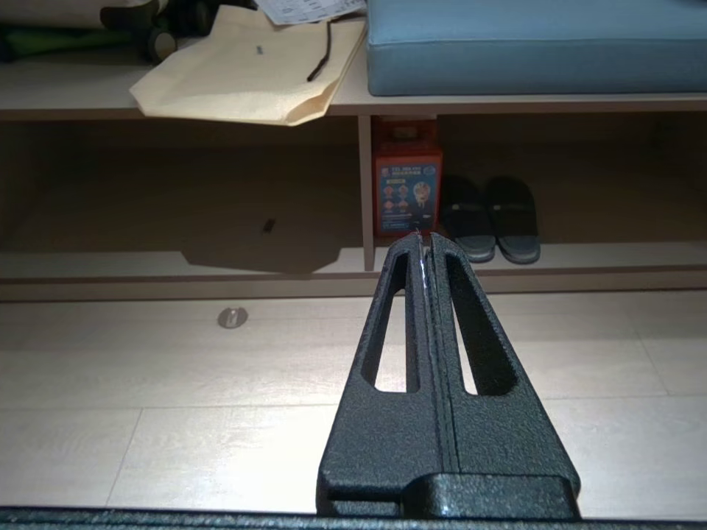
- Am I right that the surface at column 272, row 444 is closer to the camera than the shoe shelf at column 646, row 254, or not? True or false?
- True.
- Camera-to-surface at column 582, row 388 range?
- About 82.9 centimeters from the camera.
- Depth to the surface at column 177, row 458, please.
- Around 77.9 centimeters.
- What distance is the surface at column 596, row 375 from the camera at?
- Maybe 84.8 centimeters.
